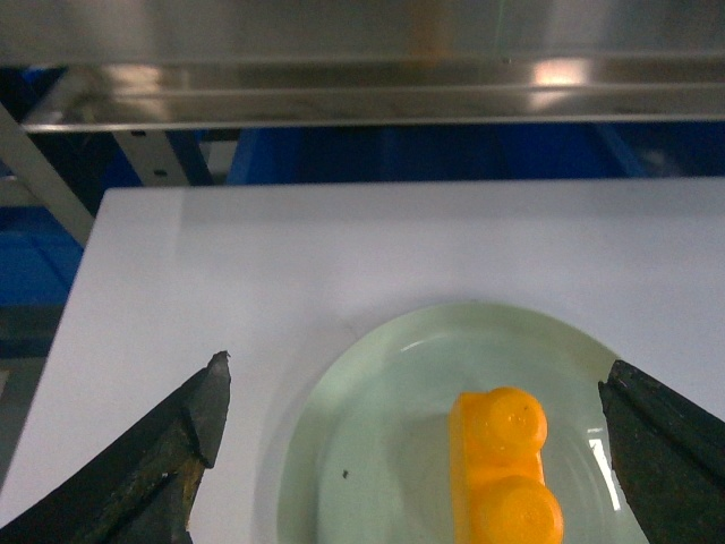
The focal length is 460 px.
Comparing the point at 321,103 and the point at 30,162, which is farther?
the point at 30,162

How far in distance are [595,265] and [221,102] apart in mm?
234

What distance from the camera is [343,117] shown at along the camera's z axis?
233 millimetres

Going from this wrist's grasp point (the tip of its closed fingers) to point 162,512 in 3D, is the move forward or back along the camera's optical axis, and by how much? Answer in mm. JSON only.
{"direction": "back", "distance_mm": 24}

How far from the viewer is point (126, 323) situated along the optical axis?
256mm

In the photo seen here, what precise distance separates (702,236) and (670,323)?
7.8 cm

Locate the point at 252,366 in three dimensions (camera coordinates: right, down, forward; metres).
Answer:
(-0.064, 0.045, 0.241)

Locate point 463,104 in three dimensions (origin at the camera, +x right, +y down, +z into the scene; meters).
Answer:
(0.046, -0.091, 0.237)

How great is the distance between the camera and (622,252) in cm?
28.8

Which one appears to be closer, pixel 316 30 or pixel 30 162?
pixel 316 30

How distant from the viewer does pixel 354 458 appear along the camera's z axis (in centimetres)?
21.3

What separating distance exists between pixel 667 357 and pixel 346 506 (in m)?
0.188

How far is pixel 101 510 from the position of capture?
0.208 ft

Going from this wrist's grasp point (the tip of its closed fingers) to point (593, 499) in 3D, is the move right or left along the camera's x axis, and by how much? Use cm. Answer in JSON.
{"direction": "right", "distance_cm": 8.9}

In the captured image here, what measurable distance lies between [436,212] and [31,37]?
22.3 centimetres

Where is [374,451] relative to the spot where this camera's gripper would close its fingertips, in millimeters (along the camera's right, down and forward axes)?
(-8, 57, 114)

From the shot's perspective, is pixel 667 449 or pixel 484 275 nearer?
pixel 667 449

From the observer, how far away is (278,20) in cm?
18.9

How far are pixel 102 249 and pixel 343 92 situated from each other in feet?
0.585

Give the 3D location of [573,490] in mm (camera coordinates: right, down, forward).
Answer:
(90, 95, 207)

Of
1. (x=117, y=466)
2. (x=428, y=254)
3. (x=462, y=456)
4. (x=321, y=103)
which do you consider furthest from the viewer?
(x=428, y=254)

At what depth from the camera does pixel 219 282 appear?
0.271 m

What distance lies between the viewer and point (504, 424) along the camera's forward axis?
16.9 cm

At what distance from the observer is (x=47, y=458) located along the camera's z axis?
0.218 metres

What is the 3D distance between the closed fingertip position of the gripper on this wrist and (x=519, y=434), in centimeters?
8.9

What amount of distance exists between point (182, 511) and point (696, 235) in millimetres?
332

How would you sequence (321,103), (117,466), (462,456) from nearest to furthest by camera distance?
(117,466) < (462,456) < (321,103)
